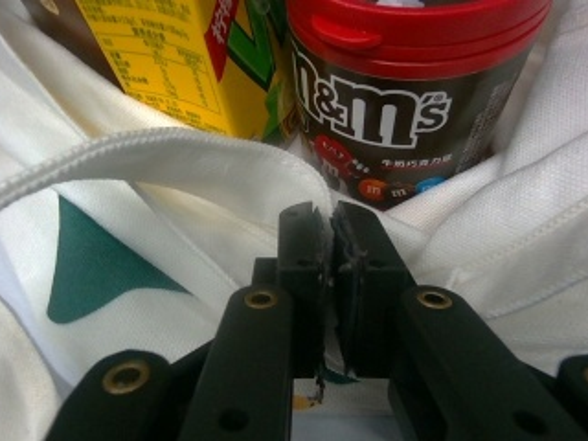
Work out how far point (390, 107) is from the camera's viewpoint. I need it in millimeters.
101 millimeters
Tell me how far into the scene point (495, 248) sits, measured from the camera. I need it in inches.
3.5 inches
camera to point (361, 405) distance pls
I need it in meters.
0.088 meters
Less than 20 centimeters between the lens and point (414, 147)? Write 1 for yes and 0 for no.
1
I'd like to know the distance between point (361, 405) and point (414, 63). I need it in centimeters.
7.7 centimeters
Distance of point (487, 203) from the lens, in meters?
0.091 meters
